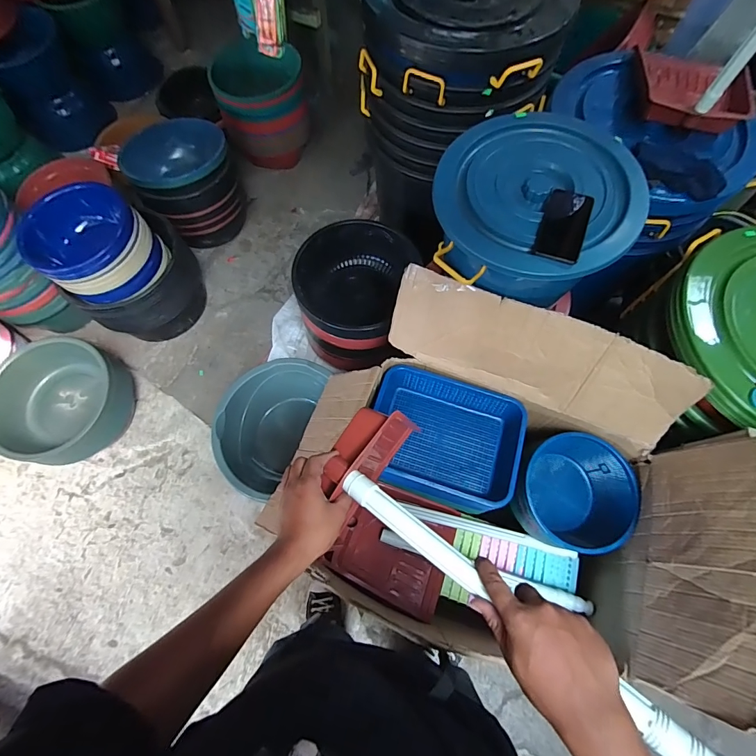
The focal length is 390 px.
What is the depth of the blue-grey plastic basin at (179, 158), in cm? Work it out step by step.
Opposite edges: (120, 169), (226, 140)
Real span ≈ 42.1 cm
Apparent span = √((226 - 120)² + (169 - 140)²) = 110 px
Depth = focal length × real span / apparent span = 390 × 42.1 / 110 = 149.3 cm
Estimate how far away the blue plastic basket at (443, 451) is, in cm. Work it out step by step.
Opposite edges: (370, 405), (521, 455)
Real span ≈ 39.2 cm
Apparent span = √((521 - 370)² + (455 - 405)²) = 159 px
Depth = focal length × real span / apparent span = 390 × 39.2 / 159 = 96.2 cm
